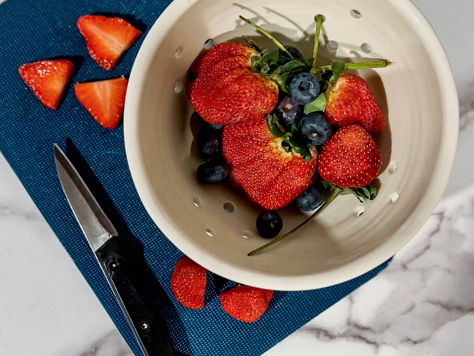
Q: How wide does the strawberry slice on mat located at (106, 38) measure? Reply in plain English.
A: I'd put it at 0.034 meters.
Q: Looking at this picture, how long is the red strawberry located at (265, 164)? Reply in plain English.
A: That's around 0.059 meters.
